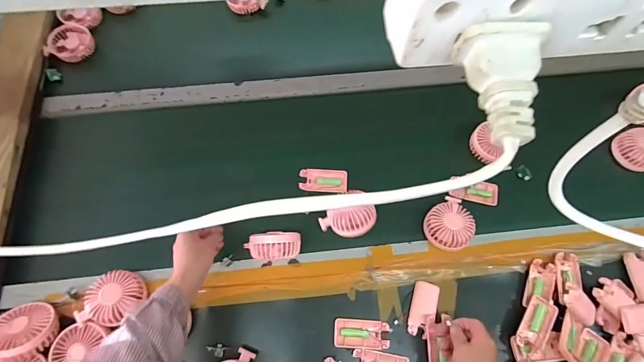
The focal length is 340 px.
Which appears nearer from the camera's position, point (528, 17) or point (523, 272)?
point (528, 17)

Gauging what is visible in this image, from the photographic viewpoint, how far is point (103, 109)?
75.5 centimetres

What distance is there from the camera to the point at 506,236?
0.643 m

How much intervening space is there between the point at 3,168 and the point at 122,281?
0.353 metres

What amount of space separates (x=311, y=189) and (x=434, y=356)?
1.223 feet

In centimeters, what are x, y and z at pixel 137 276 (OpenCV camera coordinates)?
(-33.2, 17.1, 60.9)

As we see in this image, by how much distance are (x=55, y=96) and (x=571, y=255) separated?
112.9 cm

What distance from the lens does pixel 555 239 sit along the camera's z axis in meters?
0.646

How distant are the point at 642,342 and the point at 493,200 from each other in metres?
0.341

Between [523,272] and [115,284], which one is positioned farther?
[523,272]

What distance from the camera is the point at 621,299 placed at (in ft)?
1.983

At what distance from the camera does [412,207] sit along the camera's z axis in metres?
0.897

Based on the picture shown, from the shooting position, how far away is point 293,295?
0.652 meters

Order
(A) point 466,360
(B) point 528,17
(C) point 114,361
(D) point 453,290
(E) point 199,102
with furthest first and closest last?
1. (E) point 199,102
2. (D) point 453,290
3. (A) point 466,360
4. (C) point 114,361
5. (B) point 528,17

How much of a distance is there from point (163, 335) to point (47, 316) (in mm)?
323

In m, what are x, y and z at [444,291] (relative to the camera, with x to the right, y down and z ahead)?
(0.233, 0.210, 0.642)

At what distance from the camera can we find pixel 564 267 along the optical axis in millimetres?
640

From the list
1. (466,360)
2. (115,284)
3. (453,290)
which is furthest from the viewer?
(453,290)

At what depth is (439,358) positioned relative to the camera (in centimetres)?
57.5

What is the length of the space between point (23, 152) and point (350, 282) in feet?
2.380

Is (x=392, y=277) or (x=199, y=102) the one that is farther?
(x=199, y=102)

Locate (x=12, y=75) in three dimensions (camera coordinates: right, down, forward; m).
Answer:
(-0.674, -0.231, 0.739)

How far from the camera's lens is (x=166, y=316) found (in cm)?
40.5
